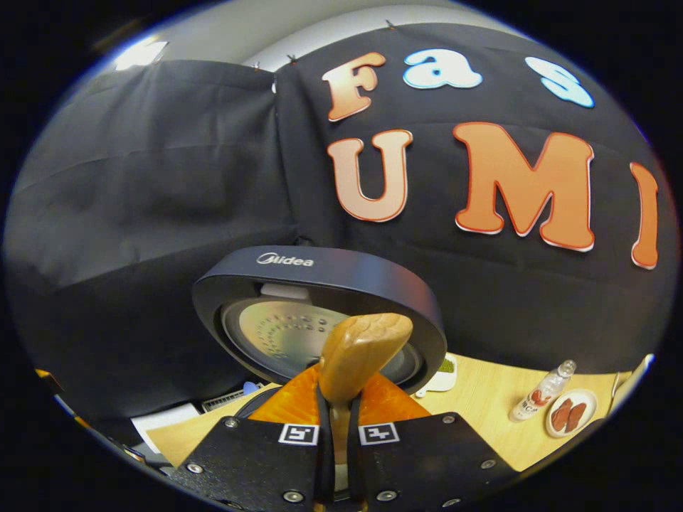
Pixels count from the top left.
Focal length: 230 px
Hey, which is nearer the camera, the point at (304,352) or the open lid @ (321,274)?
The open lid @ (321,274).
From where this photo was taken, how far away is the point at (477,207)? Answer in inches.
18.3 inches.
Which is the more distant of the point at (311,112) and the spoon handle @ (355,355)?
The point at (311,112).
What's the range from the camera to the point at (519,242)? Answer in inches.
16.4 inches.
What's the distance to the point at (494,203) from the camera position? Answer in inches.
17.1 inches.
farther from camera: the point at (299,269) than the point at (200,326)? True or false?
False.
